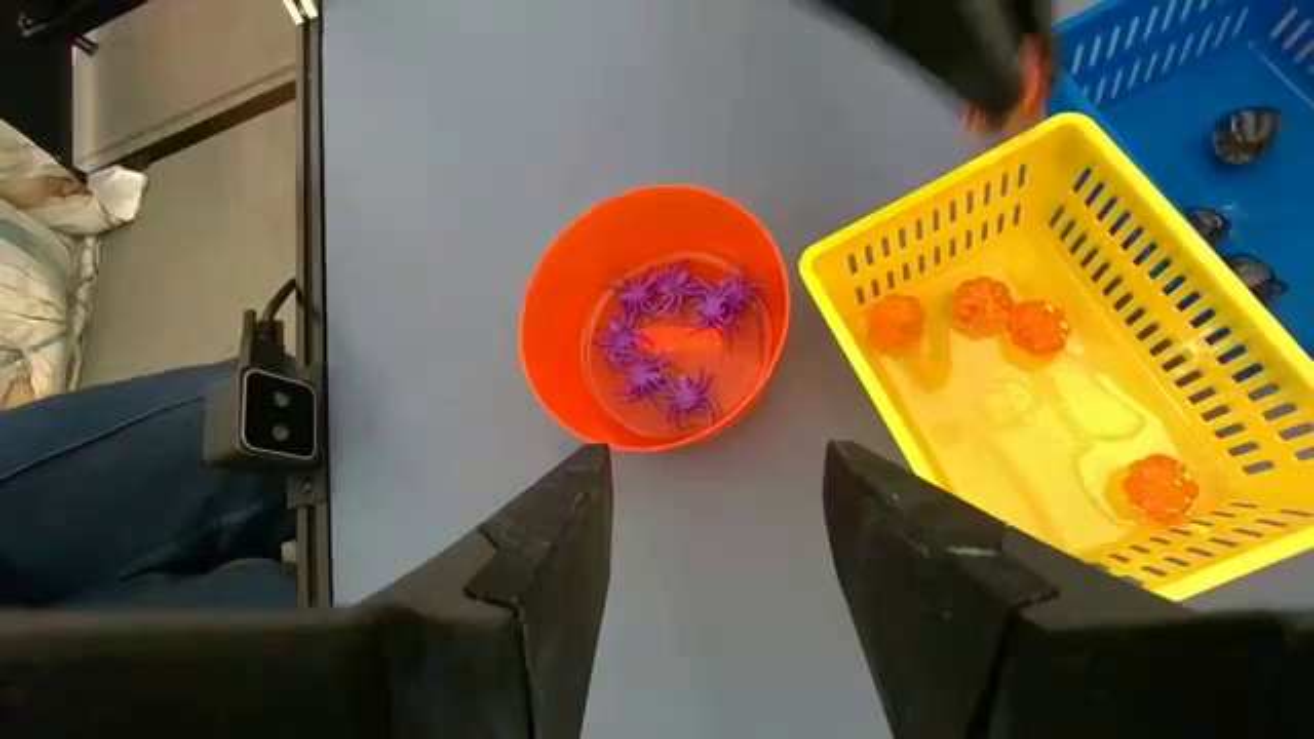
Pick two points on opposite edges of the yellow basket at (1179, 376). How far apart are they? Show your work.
True size ≈ 15.1 cm
Edge pixels: (965, 165), (1211, 585)
Size in pixels = √((1211 − 965)² + (585 − 165)²) = 487 px
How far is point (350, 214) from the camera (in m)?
0.418
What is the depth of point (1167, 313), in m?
0.230
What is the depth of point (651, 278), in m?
0.324
